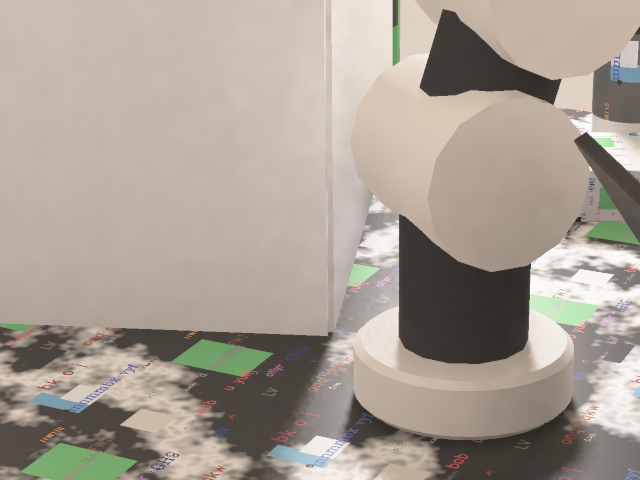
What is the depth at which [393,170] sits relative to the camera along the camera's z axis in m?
0.955

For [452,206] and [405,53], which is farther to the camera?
[405,53]

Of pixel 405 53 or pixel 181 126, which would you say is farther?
pixel 405 53

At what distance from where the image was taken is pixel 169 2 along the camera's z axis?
104.4 cm

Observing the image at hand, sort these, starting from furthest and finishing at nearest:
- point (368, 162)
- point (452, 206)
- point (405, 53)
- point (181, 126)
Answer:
point (405, 53)
point (181, 126)
point (368, 162)
point (452, 206)

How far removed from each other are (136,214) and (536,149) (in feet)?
0.907

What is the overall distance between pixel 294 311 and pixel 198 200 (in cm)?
9.0

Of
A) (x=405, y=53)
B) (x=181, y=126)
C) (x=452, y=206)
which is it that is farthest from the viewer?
(x=405, y=53)

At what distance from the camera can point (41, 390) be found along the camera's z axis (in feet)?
3.405

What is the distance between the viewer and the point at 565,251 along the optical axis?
123.6 centimetres

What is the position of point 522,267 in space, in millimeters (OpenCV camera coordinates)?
(110, 15, 979)

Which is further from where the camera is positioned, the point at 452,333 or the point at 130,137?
the point at 130,137

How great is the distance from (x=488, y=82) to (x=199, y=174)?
0.220 m

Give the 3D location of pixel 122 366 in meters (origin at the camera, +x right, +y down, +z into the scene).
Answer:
(-0.117, 0.075, 1.068)

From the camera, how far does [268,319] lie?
1.107 m

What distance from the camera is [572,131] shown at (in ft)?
3.074

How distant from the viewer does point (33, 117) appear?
1.079 metres

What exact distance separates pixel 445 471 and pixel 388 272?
0.282 metres

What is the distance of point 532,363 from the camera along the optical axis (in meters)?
0.982

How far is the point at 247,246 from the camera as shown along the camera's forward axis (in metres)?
1.092

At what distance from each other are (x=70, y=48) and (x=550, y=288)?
1.142ft

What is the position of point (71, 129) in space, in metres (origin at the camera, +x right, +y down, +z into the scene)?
(-0.148, -0.066, 1.079)

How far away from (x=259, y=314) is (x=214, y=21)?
0.605ft
